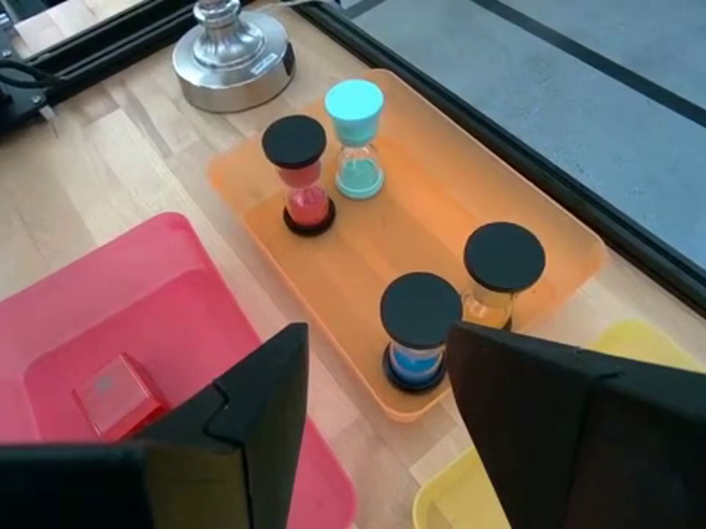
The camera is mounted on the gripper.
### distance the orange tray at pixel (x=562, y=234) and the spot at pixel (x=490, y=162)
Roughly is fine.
About 8cm apart.

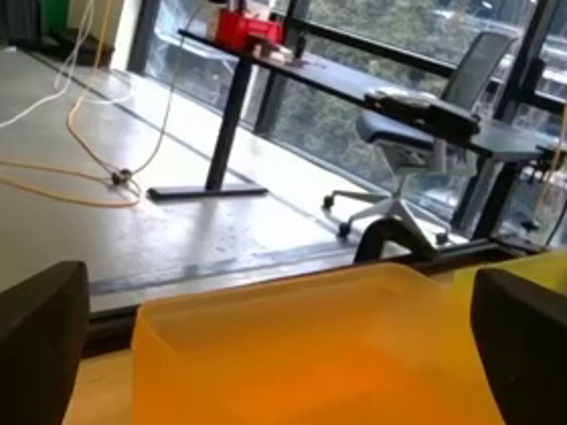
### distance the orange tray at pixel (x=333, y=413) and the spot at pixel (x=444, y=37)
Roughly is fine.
About 350cm apart.

